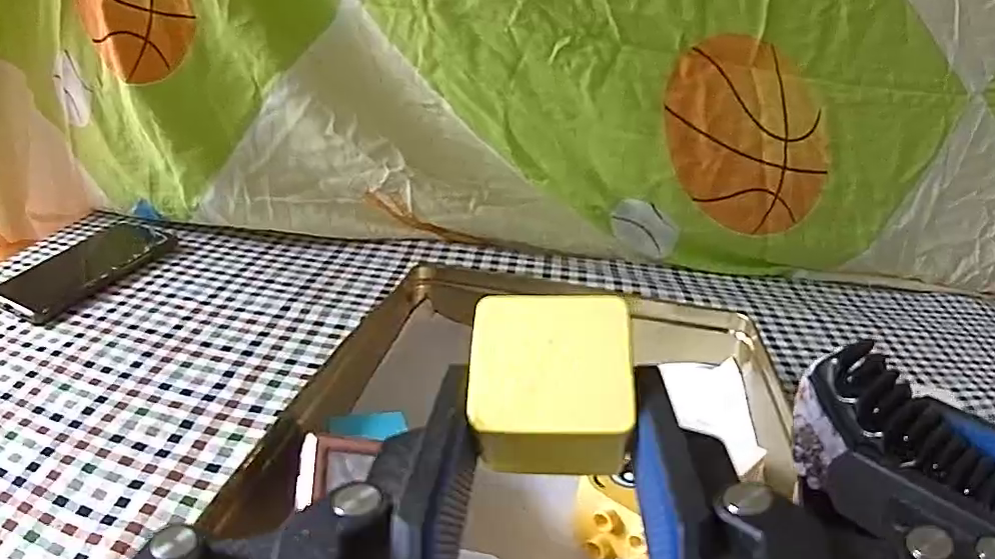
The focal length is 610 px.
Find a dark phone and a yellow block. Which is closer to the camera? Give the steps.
Dark phone: at (83, 270), depth ≈ 34.3 cm
Yellow block: at (552, 381), depth ≈ 10.5 cm
Comparison: 10.5 < 34.3
Closer to the camera: yellow block
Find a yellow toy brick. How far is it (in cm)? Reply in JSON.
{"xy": [612, 511], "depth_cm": 20.0}
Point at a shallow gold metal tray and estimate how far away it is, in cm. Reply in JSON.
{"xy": [747, 338], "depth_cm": 32.0}
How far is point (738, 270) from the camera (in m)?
0.518
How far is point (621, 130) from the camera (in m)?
0.452
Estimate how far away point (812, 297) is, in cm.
50.4
